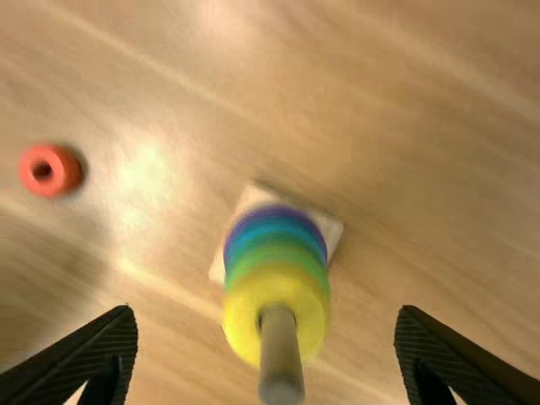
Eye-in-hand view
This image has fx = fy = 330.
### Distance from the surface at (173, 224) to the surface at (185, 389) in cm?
Approx. 15.4 centimeters

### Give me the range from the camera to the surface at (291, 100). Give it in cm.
Approx. 26.3 centimeters

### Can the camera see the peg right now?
Yes

